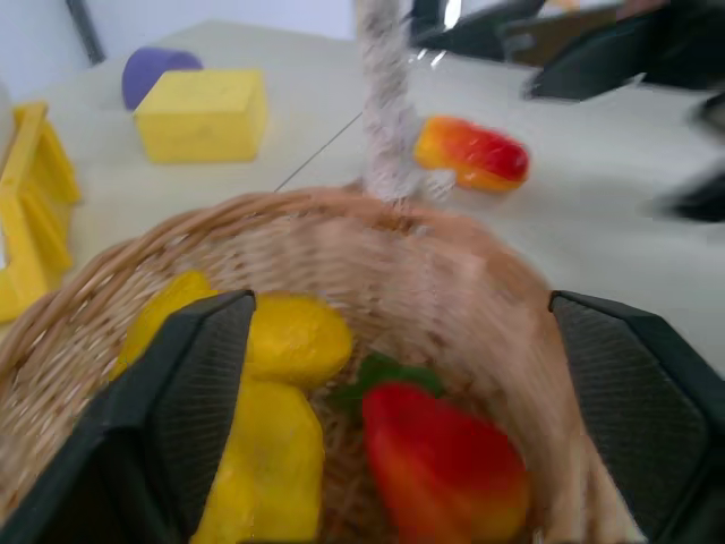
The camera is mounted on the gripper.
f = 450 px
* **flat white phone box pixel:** not visible
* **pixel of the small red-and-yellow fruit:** 448,459
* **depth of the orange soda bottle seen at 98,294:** can't see any orange soda bottle
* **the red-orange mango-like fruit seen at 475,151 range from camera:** 14.1 inches
